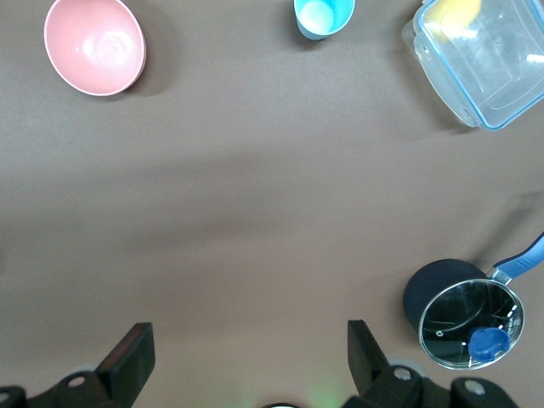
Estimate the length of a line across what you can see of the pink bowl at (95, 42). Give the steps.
Real size ≈ 13.1 cm
Opposite edges: (46, 48), (144, 48)
Size in pixels = 144 - 46 = 98 px
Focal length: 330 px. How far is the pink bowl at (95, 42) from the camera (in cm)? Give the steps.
Distance = focal length * real size / size in pixels = 330 * 13.1 / 98 = 44.1 cm
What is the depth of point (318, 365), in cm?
66.1
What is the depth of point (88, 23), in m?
0.474
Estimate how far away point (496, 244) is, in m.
0.591
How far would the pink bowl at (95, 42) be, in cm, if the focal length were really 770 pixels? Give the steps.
Distance = focal length * real size / size in pixels = 770 * 13.1 / 98 = 102.9 cm
